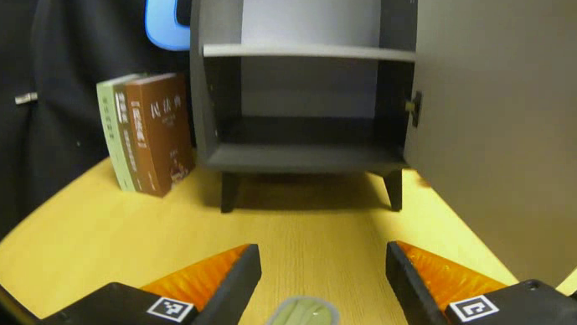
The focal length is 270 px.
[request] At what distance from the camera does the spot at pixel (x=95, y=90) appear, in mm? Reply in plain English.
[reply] Around 733 millimeters.
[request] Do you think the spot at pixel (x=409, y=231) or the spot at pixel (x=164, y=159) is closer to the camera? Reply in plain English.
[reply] The spot at pixel (x=409, y=231) is nearer the lens.
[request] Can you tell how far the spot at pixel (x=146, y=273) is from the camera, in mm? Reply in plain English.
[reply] It's 350 millimeters away.
